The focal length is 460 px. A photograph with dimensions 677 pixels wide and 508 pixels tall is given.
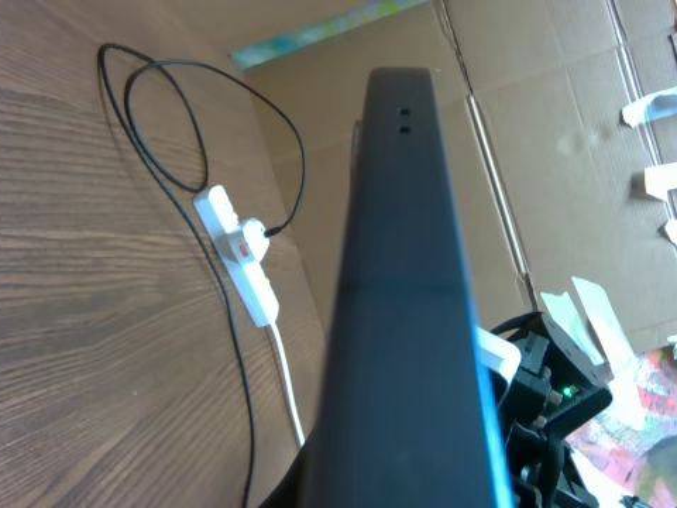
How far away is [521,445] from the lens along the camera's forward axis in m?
0.30

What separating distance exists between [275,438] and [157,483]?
246mm

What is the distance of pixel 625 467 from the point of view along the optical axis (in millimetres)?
901

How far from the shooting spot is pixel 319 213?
0.99 metres

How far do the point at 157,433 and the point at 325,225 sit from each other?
2.103 ft

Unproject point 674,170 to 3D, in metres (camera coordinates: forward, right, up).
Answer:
(0.839, 0.647, 0.162)

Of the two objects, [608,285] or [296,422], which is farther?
[608,285]

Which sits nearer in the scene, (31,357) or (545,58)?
(31,357)

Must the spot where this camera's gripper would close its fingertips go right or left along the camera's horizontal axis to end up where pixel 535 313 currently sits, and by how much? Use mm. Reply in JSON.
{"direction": "right", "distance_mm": 127}

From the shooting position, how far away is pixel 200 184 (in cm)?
63.3

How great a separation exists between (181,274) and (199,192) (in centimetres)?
14.4

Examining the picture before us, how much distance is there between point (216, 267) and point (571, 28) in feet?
2.64

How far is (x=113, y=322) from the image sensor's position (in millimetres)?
392

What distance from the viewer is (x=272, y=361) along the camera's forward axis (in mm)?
677

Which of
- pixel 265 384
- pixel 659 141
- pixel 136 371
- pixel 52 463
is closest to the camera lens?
pixel 52 463

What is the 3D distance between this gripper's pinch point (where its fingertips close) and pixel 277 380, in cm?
60.5

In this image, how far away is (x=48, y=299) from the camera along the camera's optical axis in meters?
0.34

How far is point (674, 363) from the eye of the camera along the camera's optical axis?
0.87 m

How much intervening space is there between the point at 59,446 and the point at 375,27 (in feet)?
2.97

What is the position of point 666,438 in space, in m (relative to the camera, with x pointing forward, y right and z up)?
(0.884, 0.665, -0.374)

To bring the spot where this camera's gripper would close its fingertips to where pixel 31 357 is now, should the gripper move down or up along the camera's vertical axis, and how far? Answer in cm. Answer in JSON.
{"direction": "down", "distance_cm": 3.4}

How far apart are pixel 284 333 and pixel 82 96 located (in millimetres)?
445

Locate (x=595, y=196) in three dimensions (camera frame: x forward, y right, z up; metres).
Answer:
(0.870, 0.506, 0.112)

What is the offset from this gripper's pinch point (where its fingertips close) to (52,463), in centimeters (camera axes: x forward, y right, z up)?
(20.4, -18.6, -9.9)

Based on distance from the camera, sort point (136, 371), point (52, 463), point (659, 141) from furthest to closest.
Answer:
point (659, 141)
point (136, 371)
point (52, 463)

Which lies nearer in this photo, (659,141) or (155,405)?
(155,405)

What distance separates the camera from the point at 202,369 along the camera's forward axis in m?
0.50
